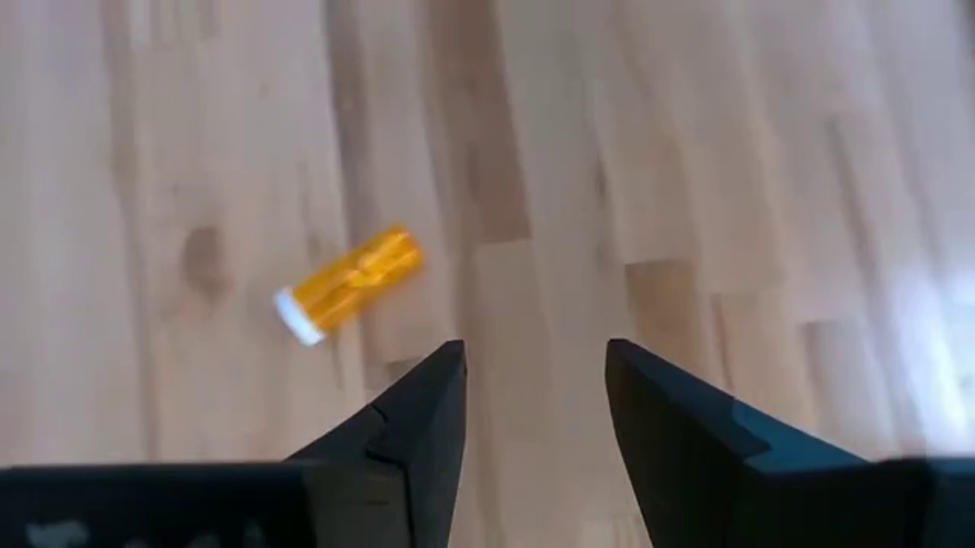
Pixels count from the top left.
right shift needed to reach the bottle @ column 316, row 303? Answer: nope
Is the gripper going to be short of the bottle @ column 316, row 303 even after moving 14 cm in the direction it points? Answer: nope
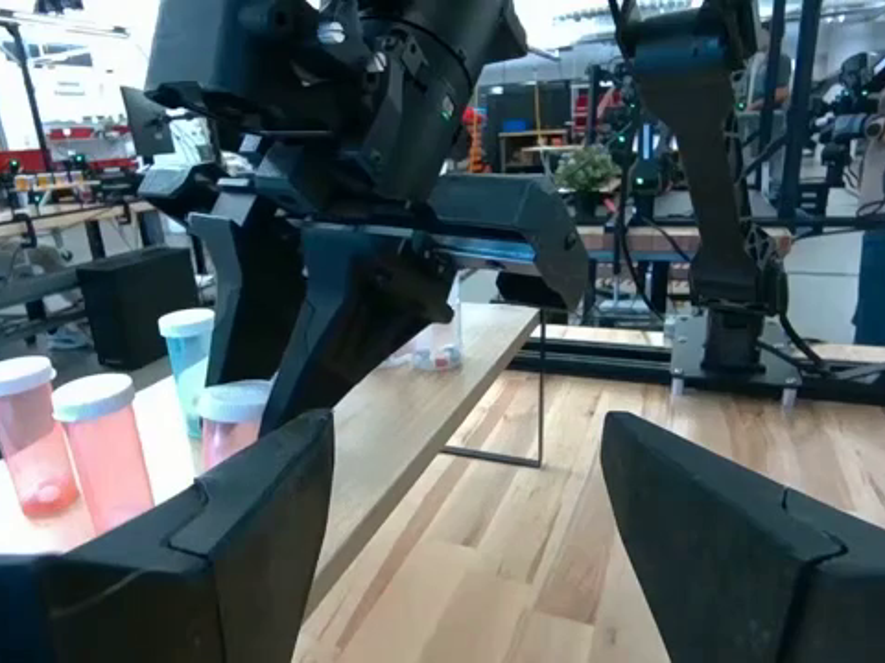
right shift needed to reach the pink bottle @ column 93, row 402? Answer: nope
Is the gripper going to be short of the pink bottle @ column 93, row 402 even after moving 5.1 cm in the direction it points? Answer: yep
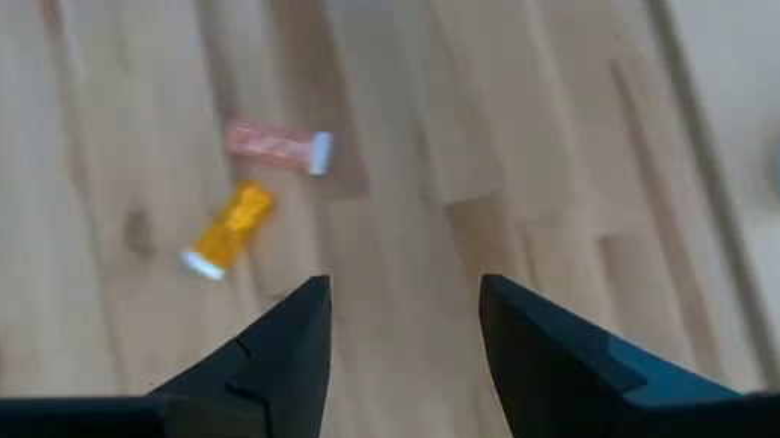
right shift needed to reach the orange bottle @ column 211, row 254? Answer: nope
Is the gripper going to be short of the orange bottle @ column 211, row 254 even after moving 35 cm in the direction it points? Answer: nope
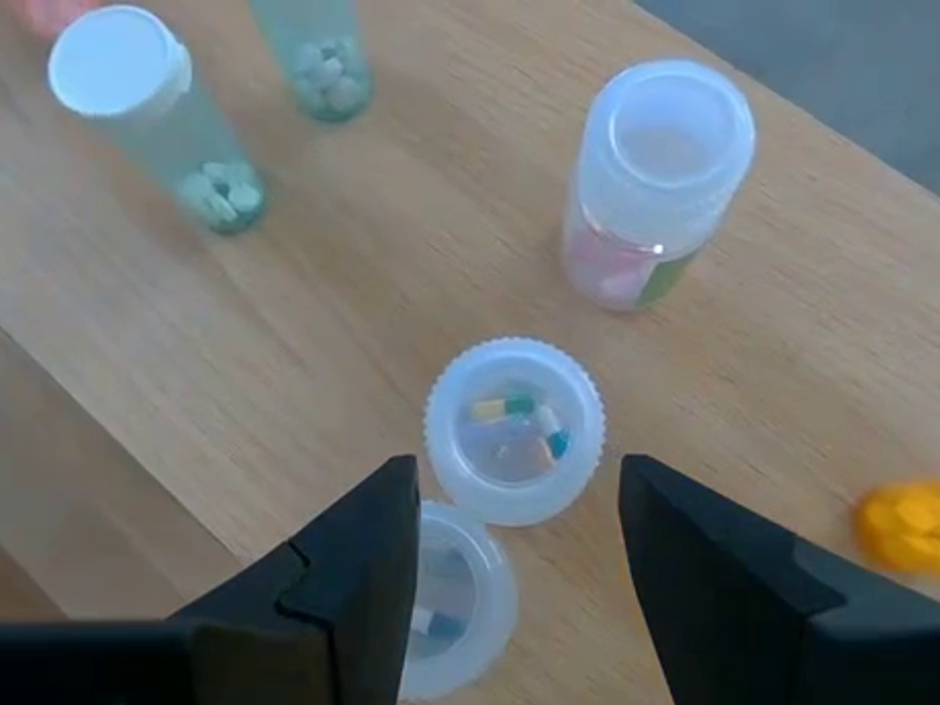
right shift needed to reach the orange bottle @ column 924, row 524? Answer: yep
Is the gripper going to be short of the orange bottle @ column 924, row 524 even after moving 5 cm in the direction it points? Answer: nope
